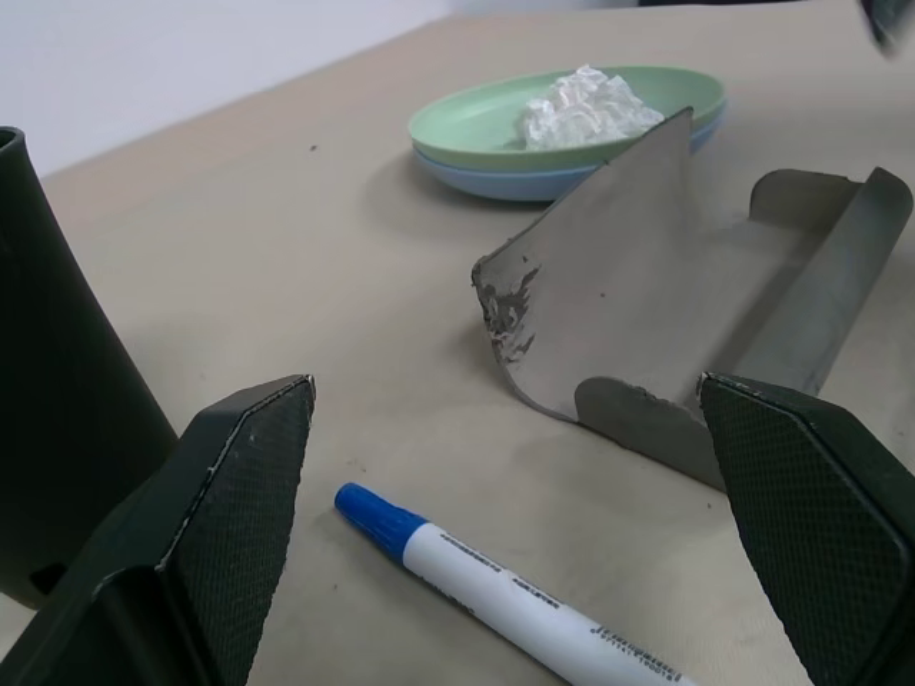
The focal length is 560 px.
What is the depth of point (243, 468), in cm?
7.1
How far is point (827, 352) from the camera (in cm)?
13.9
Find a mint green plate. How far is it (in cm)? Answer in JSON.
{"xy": [479, 120], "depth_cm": 39.3}
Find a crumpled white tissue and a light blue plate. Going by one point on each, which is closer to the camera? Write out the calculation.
Crumpled white tissue: pixel (586, 102), depth ≈ 30.2 cm
Light blue plate: pixel (536, 177), depth ≈ 27.1 cm
Compare the depths: 27.1 < 30.2
Answer: light blue plate
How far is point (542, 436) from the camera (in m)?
0.17
